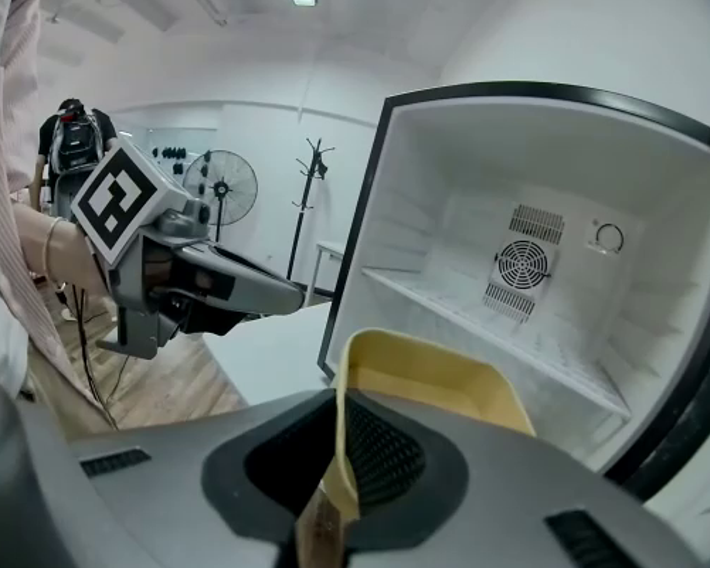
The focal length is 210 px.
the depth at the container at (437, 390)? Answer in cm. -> Depth: 17 cm.
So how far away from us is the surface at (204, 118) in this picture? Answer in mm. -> 1987 mm, roughly.
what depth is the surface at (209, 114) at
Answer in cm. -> It's roughly 197 cm from the lens.
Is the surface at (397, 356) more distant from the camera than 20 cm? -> no
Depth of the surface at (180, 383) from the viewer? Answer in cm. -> 93 cm.
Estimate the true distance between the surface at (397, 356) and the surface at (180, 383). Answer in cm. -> Just about 138 cm.
